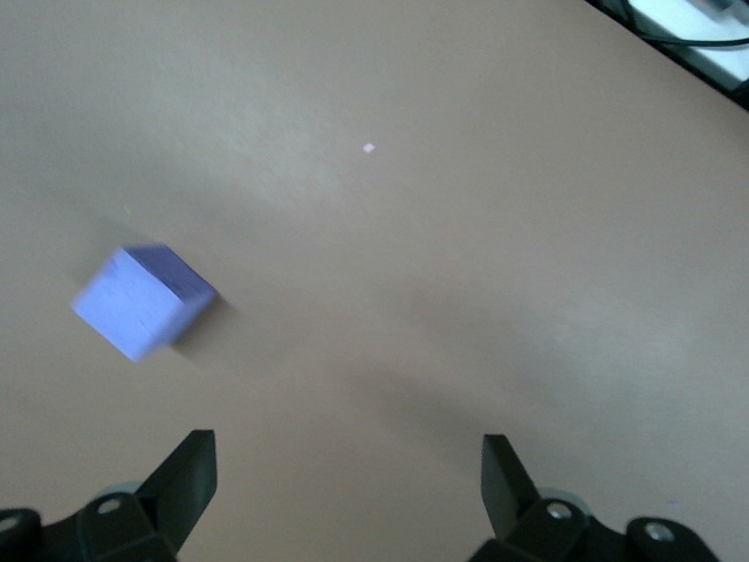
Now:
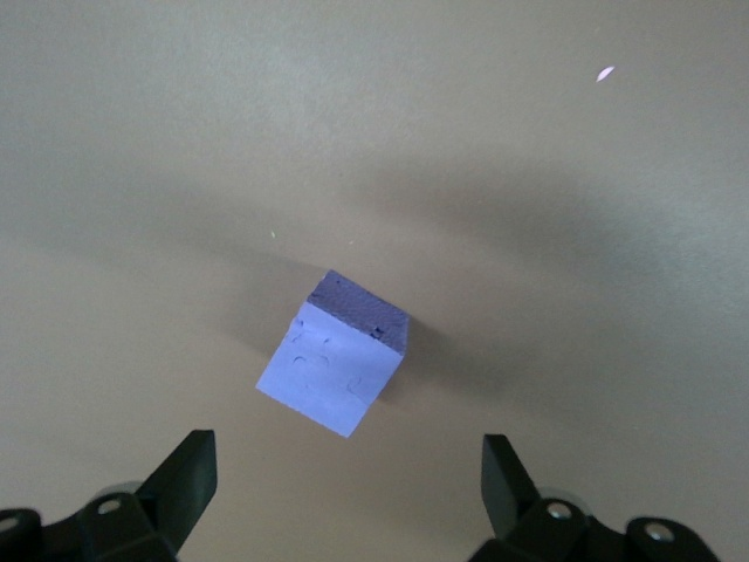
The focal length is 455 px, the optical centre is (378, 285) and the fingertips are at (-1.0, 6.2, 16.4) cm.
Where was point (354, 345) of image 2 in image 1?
[151, 289]
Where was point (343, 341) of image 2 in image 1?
[144, 284]
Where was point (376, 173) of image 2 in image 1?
[210, 186]
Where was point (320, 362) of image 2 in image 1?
[123, 296]
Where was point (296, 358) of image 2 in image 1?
[106, 290]
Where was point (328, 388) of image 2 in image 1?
[125, 317]
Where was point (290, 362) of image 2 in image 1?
[101, 292]
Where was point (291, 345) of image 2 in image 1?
[105, 280]
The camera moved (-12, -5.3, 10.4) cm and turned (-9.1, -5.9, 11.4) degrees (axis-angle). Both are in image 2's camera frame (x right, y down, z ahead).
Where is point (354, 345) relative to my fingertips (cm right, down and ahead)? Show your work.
Same point in image 1: (151, 289)
Lens distortion: small
Corrected for the turn = (151, 289) rotated by (9.1, 5.9, -11.4) degrees = (204, 257)
Shift in x = 204 − 354 = -150 px
Pixels from centre = 204 − 378 = -174 px
Depth = (focal length × move right − pixels from centre × move ahead) ÷ shift = (455 × (-12) − (-174) × 10.4) ÷ (-150) = (-5460 − (-1809.6)) ÷ (-150) = -3650.4 ÷ (-150) = 24.3 cm
Right of the camera = (x − centre x) × depth ÷ focal length = (354 − 378) × 24.3 ÷ 455 = -1.3 cm
Down from the camera = (y − centre y) × depth ÷ focal length = (345 − 285) × 24.3 ÷ 455 = 3.2 cm
From the fingertips = (right, down, depth) − fingertips = (-1.3, 3.2, 24.3) − (-1.0, 6.2, 16.4) = (-0.3, -3.0, 7.9) cm
Between the fingers? no
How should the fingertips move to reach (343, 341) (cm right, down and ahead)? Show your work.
Same point in image 1: (144, 284)
Lens distortion: small
Corrected for the turn = (144, 284) rotated by (9.1, 5.9, -11.4) degrees = (196, 253)
Shift in x = 196 − 343 = -147 px
Pixels from centre = 196 − 378 = -182 px
Depth = (focal length × move right − pixels from centre × move ahead) ÷ shift = (455 × (-12) − (-182) × 10.4) ÷ (-147) = (-5460 − (-1892.8)) ÷ (-147) = -3567.2 ÷ (-147) = 24.3 cm
Right of the camera = (x − centre x) × depth ÷ focal length = (343 − 378) × 24.3 ÷ 455 = -1.9 cm
Down from the camera = (y − centre y) × depth ÷ focal length = (341 − 285) × 24.3 ÷ 455 = 3.0 cm
From the fingertips = (right, down, depth) − fingertips = (-1.9, 3.0, 24.3) − (-1.0, 6.2, 16.4) = (-0.9, -3.2, 7.9) cm
Between the fingers? no
